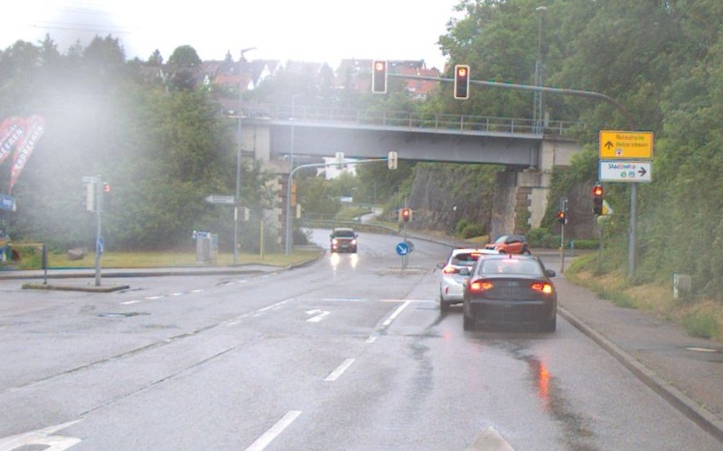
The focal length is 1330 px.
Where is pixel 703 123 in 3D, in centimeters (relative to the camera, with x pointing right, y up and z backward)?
(830, 237, -3170)

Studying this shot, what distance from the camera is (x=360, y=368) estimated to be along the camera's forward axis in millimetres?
17189

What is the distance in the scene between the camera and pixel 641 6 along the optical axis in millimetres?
48296

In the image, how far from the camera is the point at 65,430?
11505 mm

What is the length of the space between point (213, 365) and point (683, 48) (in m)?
31.4

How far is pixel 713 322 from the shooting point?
78.3ft

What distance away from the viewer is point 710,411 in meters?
12.0

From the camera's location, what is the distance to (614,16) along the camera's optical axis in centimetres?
5135

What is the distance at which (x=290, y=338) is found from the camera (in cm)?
2208

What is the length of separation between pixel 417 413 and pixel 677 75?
113 ft

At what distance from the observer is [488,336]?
24450 mm

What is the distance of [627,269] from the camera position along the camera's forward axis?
4322cm

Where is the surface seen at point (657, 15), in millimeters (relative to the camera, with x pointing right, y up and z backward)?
(10895, 7422, -48316)

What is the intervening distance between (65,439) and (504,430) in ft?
11.9

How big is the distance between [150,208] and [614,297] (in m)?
49.0

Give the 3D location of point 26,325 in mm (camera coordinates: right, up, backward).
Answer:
(-6372, -1839, -26377)
